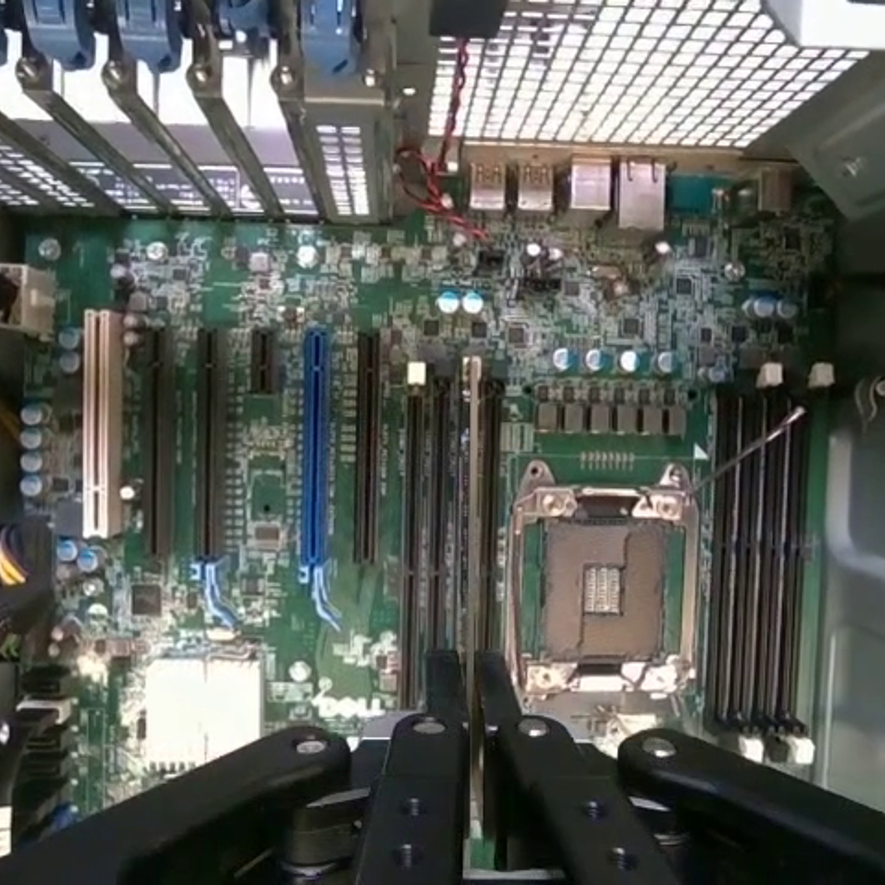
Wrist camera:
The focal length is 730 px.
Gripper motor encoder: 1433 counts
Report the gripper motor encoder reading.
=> The gripper motor encoder reads 1433 counts.
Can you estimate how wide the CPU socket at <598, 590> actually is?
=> Looks like 7.8 cm.
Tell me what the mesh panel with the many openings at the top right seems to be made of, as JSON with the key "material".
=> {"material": "metal"}
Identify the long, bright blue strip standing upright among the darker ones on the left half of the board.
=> It is a blue expansion card slot.
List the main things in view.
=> In view are a green Dell motherboard with expansion slots, memory slots, a CPU socket and a heatsink, along with a red twisted wire, a metal mesh panel and a black gripper holding a thin upright piece.
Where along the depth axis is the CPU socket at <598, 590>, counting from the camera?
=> 29.2 cm from the camera.
